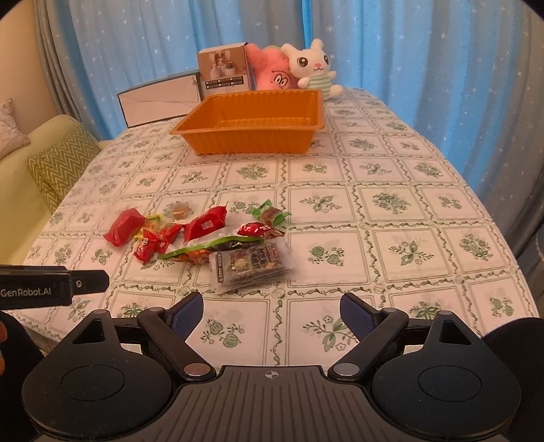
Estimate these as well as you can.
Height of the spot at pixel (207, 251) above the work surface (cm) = 2.3
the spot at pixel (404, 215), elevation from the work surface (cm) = 0.0
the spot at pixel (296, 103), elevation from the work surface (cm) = 4.2
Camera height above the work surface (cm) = 22.0
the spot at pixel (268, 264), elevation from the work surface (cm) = 2.1
